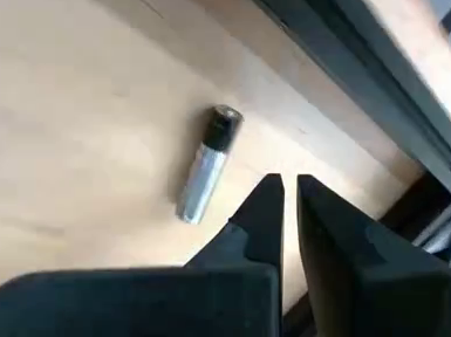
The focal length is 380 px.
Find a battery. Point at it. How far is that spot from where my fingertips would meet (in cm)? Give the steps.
Where the fingertips would meet: at (297, 191), depth ≈ 10.9 cm
Battery: at (226, 121), depth ≈ 12.6 cm
Forward = object depth − fingertip depth = 12.6 − 10.9 = 1.7 cm
Right of the fingertips ≈ -2.2 cm
Down from the fingertips ≈ -2.0 cm
Straight-line distance = √(forward² + right² + down²) = √(1.7² + (-2.2)² + (-2.0)²) = 3.4 cm
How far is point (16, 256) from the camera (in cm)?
12.5
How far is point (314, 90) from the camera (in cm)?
13.8
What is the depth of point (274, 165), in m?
0.150
